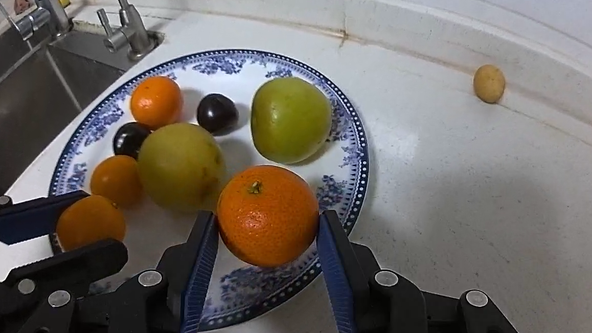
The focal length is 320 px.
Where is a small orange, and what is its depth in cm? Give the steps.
Location: (266, 207)
Edge pixels: (217, 216), (318, 216)
Size in the image = 318 − 217 = 101 px
Real size ≈ 3.7 cm
Depth = focal length × real size ÷ size in the image = 320 × 3.7 ÷ 101 = 11.7 cm
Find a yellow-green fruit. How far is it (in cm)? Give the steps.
Location: (292, 115)
Edge pixels: (250, 120), (331, 120)
Size in the image = 331 − 250 = 81 px
Real size ≈ 4.4 cm
Depth = focal length × real size ÷ size in the image = 320 × 4.4 ÷ 81 = 17.4 cm
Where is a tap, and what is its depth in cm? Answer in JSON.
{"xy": [133, 32], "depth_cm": 32.0}
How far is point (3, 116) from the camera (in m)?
0.324
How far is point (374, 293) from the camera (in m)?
0.071
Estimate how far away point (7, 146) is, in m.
0.272
